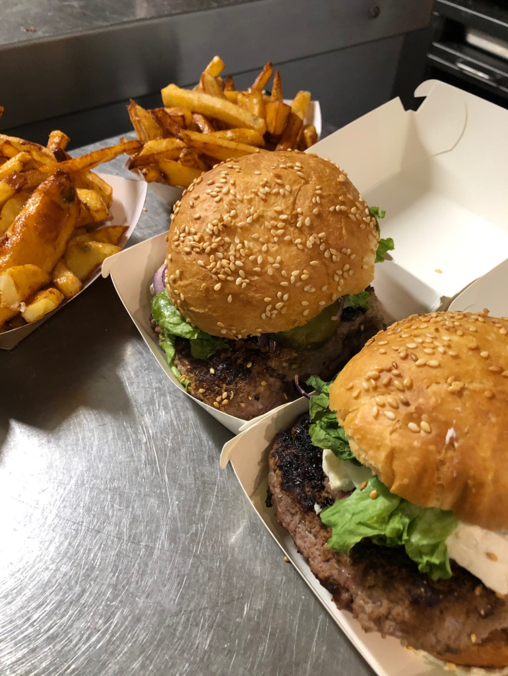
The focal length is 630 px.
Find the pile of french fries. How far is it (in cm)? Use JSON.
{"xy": [215, 125], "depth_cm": 38.9}
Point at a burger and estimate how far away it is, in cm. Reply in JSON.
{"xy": [265, 279], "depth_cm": 28.1}
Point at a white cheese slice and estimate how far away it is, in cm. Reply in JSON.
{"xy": [344, 472], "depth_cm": 25.6}
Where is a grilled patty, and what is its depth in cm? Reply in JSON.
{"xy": [272, 366], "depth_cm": 30.7}
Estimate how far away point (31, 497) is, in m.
0.302
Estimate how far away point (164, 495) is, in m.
0.303
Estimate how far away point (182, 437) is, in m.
0.321
